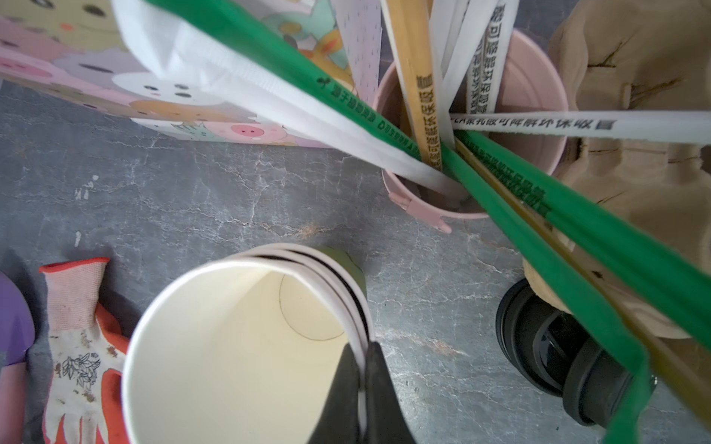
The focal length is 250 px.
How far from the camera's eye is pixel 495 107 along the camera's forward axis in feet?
0.56

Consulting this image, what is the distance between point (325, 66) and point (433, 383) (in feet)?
0.85

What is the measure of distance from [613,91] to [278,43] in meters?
0.27

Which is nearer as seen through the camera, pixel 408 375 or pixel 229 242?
pixel 408 375

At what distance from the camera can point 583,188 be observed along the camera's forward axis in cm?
17.7

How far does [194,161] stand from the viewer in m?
0.27

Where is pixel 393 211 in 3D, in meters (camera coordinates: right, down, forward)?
(0.037, -0.009, 0.243)

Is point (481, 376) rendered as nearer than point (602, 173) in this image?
No

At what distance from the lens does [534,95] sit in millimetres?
138

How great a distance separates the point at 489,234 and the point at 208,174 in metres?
0.29

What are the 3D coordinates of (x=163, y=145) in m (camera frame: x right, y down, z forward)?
(-0.209, -0.078, 0.274)

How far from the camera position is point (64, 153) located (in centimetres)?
29.1

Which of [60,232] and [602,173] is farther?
[60,232]

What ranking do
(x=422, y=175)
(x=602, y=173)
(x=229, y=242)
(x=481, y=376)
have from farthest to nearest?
(x=229, y=242)
(x=481, y=376)
(x=602, y=173)
(x=422, y=175)

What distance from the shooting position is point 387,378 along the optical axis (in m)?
0.08

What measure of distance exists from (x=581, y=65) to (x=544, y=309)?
16.6 centimetres

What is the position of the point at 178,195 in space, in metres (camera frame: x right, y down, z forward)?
(-0.190, -0.027, 0.273)

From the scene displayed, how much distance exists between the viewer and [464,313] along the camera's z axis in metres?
0.24

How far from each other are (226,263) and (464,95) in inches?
6.46

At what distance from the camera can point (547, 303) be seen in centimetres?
19.7

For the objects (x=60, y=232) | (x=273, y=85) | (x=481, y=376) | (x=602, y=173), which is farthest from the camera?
(x=60, y=232)

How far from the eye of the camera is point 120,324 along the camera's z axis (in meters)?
0.28

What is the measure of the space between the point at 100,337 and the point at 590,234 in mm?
393
